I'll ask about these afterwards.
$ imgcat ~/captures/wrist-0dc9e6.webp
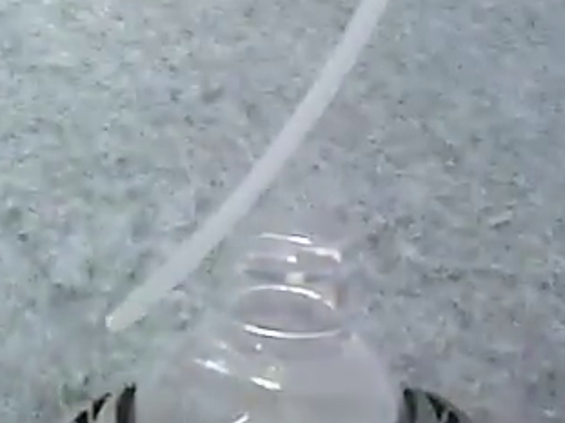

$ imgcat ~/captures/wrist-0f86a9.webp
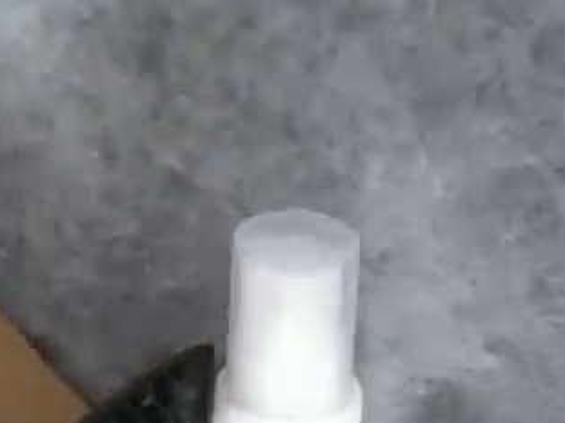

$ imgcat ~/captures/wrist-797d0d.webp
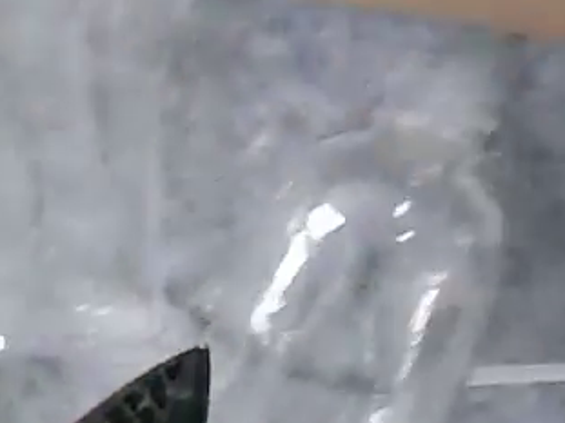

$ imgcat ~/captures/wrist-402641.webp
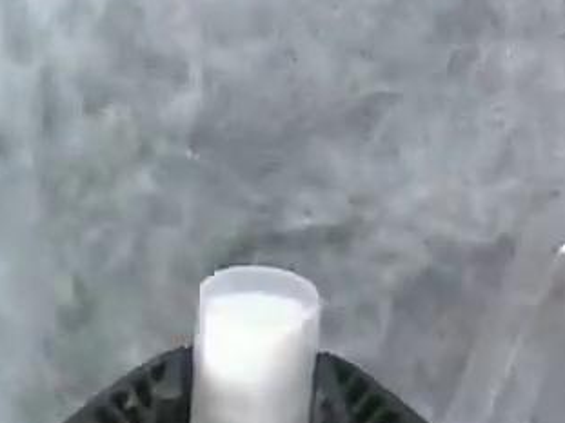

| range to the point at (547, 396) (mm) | 185 |
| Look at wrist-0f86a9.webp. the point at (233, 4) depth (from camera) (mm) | 114 |
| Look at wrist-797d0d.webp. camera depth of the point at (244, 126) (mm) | 163 |
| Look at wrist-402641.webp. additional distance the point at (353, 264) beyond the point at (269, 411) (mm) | 69 |
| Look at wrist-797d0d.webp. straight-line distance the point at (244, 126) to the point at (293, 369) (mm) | 50 |
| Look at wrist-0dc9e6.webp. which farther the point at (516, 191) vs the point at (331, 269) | point at (516, 191) |
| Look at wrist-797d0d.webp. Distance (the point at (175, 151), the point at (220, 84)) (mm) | 16 |
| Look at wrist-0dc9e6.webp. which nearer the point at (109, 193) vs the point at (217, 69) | point at (109, 193) |
